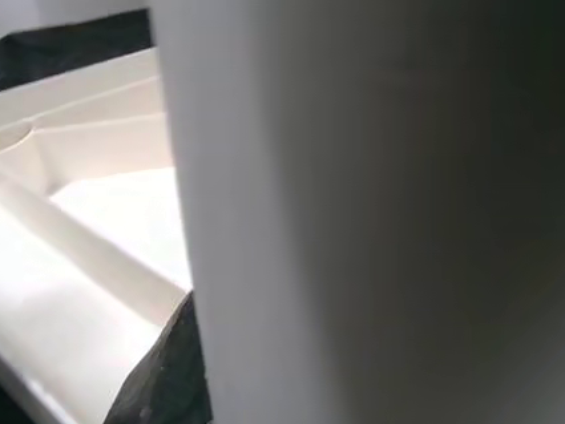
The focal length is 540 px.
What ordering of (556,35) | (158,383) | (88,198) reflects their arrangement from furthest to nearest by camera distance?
1. (88,198)
2. (158,383)
3. (556,35)

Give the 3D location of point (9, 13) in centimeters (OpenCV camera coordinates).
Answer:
(-42.0, -30.6, 86.2)

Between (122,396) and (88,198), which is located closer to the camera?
(122,396)

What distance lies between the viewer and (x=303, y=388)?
55mm

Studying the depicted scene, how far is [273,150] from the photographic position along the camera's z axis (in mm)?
63

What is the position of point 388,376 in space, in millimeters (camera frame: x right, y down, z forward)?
(10, 16, 51)

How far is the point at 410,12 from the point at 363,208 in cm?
1.7

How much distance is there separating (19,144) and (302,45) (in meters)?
0.252

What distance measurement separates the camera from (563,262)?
48 mm

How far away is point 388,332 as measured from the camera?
0.050 meters

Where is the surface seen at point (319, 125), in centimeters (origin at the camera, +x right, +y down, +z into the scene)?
(0.3, -0.8, 4.9)

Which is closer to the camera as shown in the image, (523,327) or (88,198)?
(523,327)

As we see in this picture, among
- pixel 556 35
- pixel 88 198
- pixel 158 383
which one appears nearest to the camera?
pixel 556 35

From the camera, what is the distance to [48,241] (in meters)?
0.226

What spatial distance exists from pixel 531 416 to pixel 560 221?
0.020 m

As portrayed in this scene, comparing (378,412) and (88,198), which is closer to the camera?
(378,412)

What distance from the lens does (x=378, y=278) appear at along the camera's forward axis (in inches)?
1.93

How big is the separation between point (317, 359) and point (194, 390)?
0.061 feet

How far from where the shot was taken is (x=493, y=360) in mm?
50

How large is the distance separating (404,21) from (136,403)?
5.1 cm

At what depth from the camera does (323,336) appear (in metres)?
0.053

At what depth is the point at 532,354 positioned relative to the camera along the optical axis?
0.050 metres
